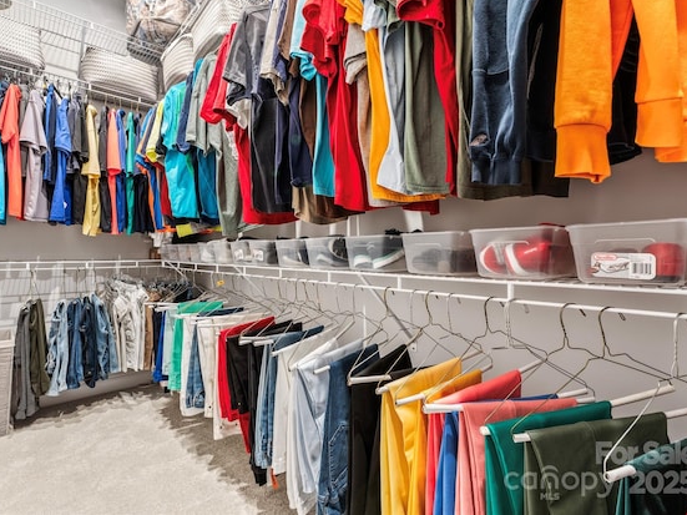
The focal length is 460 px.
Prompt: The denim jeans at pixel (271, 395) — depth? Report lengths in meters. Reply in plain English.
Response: In this image, the depth of the denim jeans at pixel (271, 395) is roughly 1.62 m.

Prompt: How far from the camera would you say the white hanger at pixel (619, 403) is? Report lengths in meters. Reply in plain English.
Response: The distance between the lens and the white hanger at pixel (619, 403) is 0.93 m.

